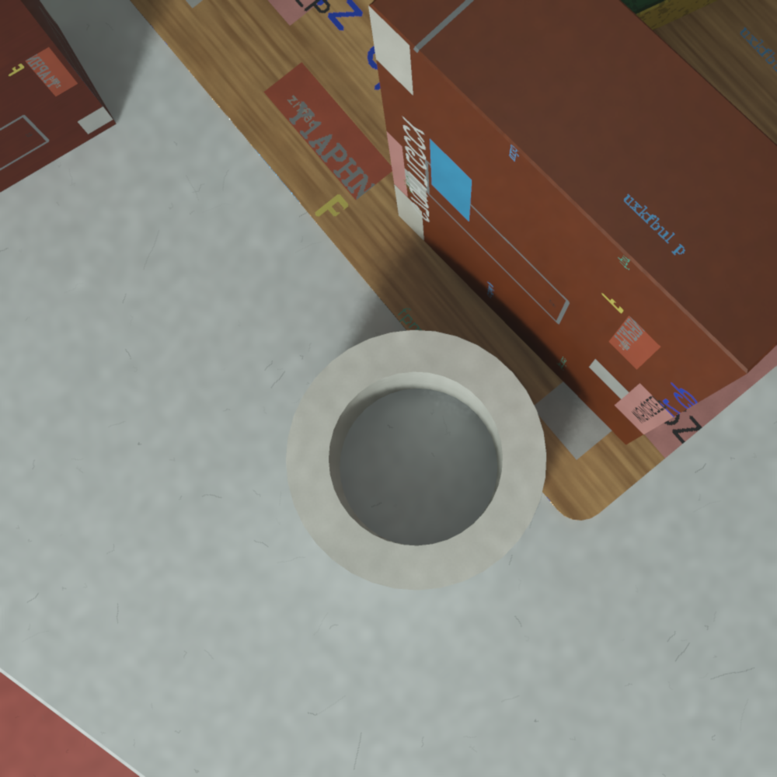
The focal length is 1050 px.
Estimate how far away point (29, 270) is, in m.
0.531
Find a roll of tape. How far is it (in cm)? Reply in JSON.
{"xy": [383, 378], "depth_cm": 46.2}
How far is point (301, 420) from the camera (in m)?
0.461
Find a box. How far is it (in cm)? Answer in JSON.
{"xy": [586, 193], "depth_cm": 30.7}
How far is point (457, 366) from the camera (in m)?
0.461
